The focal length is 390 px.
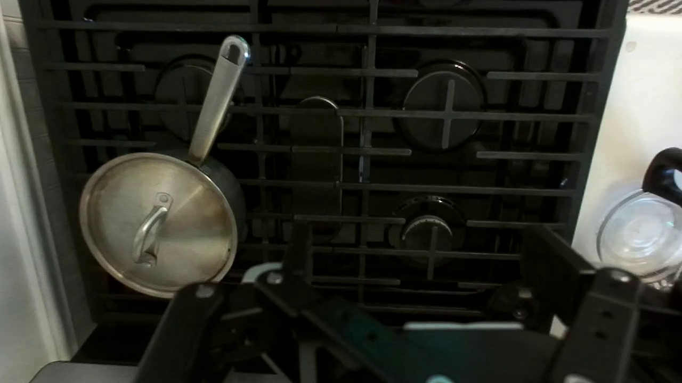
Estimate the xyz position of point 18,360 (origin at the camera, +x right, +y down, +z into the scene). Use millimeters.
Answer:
(-538, 279, 651)

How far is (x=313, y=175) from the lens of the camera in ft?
1.803

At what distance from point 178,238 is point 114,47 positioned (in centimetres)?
27.2

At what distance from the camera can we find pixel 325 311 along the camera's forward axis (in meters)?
0.093

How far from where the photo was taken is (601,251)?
56.4 centimetres

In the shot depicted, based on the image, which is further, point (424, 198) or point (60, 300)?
point (60, 300)

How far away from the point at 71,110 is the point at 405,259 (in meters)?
0.514

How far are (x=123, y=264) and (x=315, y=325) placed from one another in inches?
19.28

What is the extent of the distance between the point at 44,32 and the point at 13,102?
0.130 meters

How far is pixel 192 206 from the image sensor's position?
47.3 cm

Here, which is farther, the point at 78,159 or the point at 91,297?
the point at 91,297

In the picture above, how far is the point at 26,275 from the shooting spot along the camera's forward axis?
643 millimetres

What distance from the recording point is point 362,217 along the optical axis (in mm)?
557

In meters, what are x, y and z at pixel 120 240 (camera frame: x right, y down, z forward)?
(-0.274, 0.058, 0.481)

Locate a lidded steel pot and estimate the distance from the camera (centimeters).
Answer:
(159, 224), 46.5 centimeters

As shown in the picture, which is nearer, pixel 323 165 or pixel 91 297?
pixel 323 165

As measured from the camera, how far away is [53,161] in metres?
0.607

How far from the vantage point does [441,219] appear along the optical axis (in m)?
0.557
